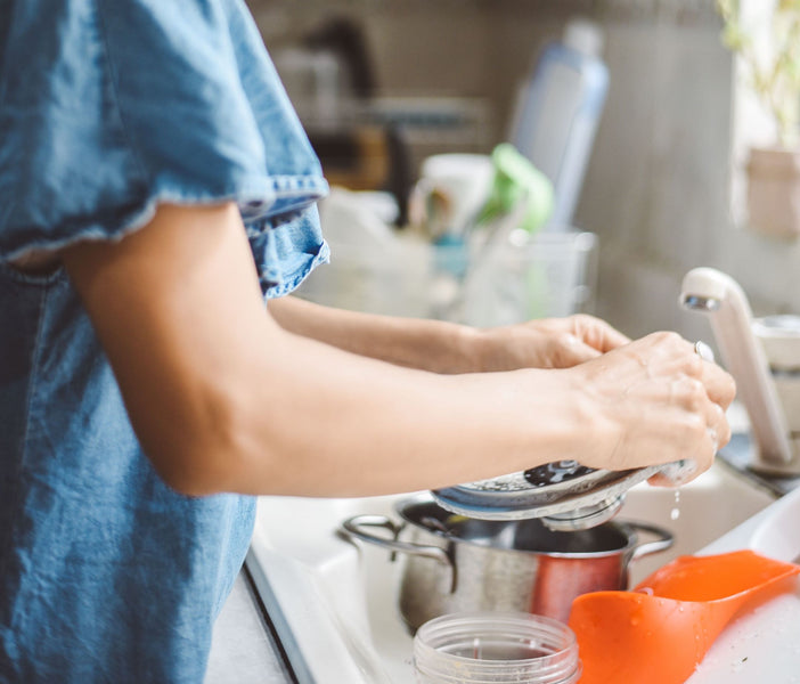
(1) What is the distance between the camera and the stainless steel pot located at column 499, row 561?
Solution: Estimated at 119.7 cm.
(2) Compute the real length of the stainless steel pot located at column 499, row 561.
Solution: Around 25.0 cm, longest side.
